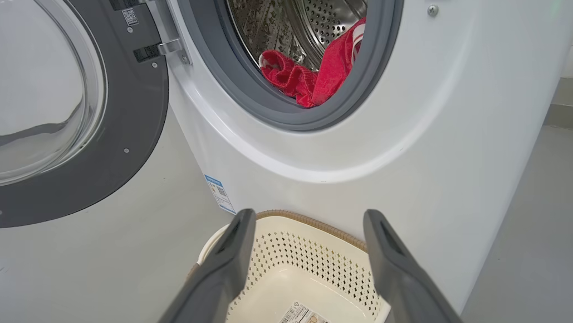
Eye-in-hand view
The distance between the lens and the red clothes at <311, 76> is 17.8 inches.
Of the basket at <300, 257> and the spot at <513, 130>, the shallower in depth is the spot at <513, 130>.
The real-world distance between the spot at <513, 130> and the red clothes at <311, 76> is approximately 11.9 inches.
